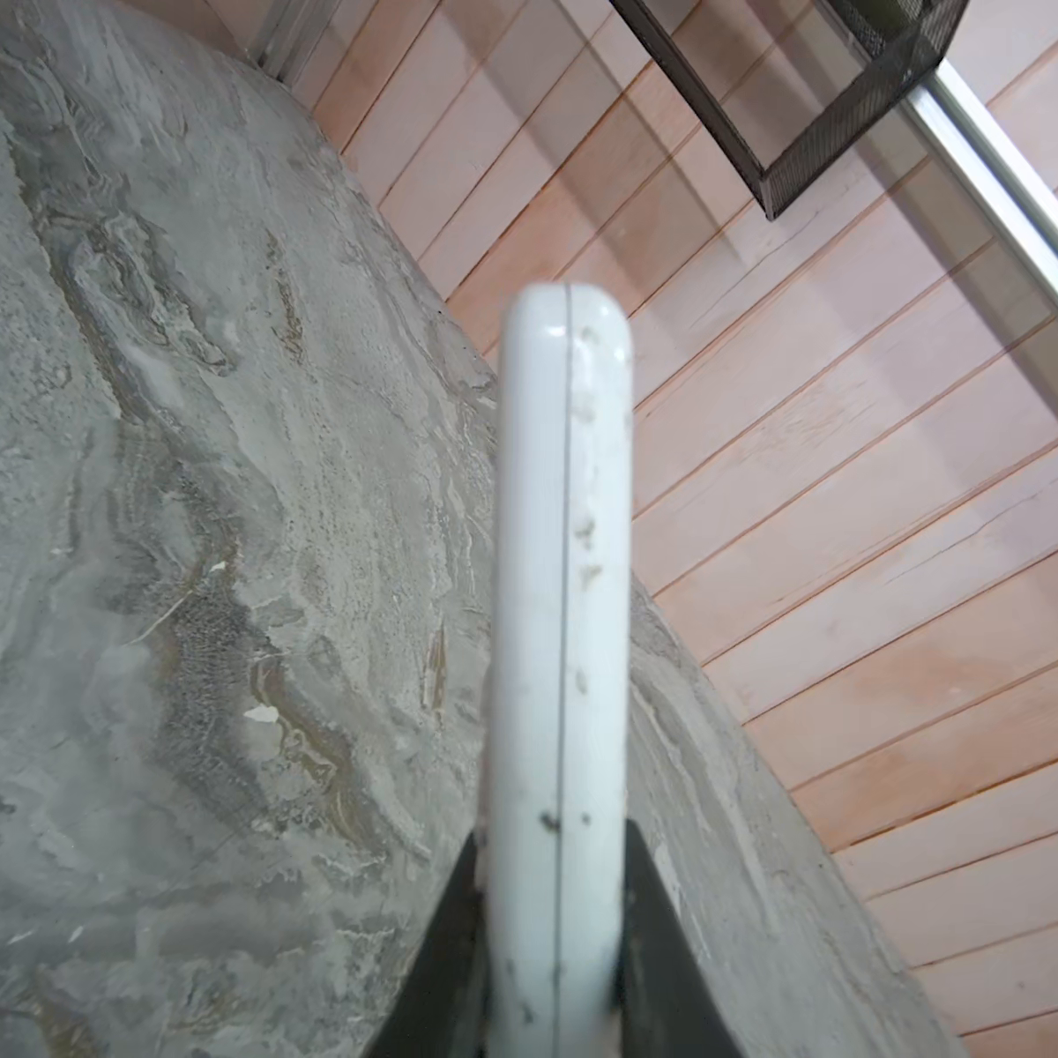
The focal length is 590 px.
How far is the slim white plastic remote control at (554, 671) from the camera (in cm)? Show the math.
Physical span ~ 1.5 cm
Opposite edges: (489, 669), (628, 674)
Span in the image = sqrt((628 - 489)**2 + (674 - 669)**2) = 139 px
Depth = focal length * physical span / span in the image = 590 * 1.5 / 139 = 6.4 cm
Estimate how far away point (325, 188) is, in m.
0.52
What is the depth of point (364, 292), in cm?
46.9
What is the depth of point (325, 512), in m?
0.31
